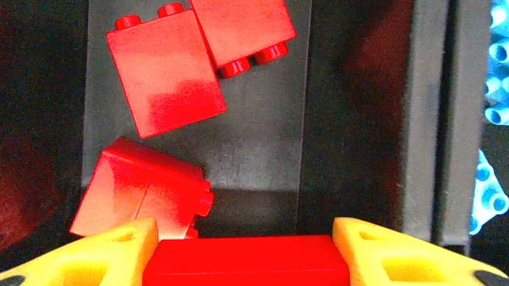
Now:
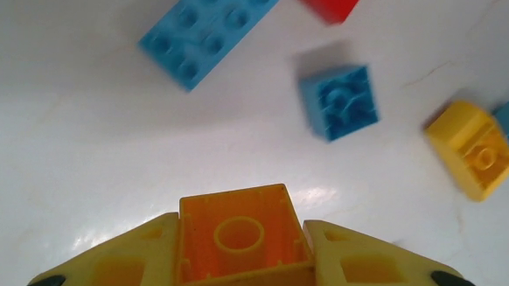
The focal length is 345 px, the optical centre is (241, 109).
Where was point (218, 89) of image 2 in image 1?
out of view
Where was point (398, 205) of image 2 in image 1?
out of view
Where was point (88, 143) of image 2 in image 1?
out of view
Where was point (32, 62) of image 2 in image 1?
out of view
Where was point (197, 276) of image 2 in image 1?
on the gripper
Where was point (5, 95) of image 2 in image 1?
out of view
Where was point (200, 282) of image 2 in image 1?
on the gripper
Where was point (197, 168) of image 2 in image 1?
out of view
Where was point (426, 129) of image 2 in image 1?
out of view
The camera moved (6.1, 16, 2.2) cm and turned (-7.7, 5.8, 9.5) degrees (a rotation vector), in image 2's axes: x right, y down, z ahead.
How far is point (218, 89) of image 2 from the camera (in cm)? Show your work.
In image 1: out of view, so can't triangulate
Depth ≈ 17.9 cm
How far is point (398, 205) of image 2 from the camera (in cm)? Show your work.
In image 1: out of view, so can't triangulate
Depth ≈ 22.0 cm
